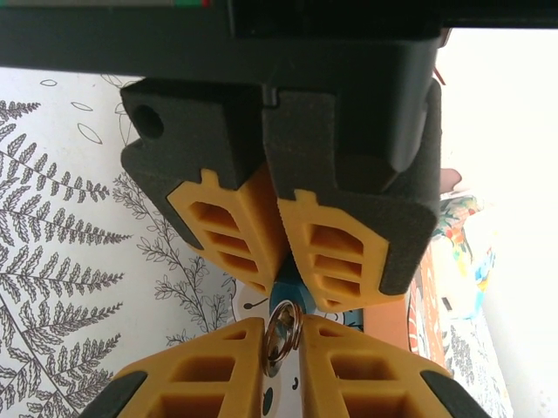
From where this photo was taken, how far away is point (110, 327)? Roughly 14.4cm.
Depth ordering question: the padlock near (287, 286) in front of point (479, 181) relative to the camera? Reply YES or NO. YES.
Give the depth of point (57, 363) relative to the camera. Roughly 12.8cm.
Let me know how far beyond point (248, 273) point (26, 278) sits along the viewing direction. Roughly 3.3cm.
